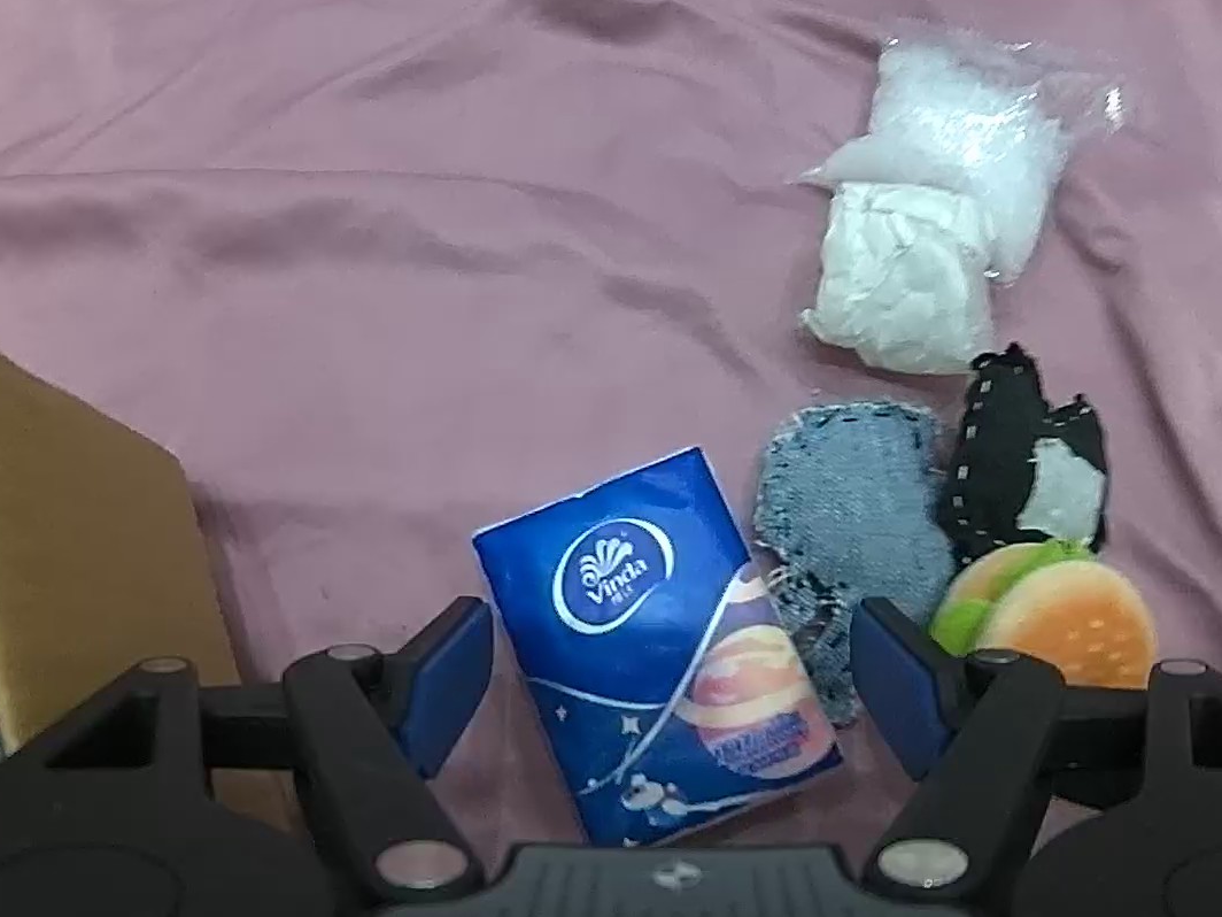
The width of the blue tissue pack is 5.1 cm.
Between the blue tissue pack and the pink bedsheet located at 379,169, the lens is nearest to the blue tissue pack.
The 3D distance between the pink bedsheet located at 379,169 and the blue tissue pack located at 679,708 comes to 16.8 cm.
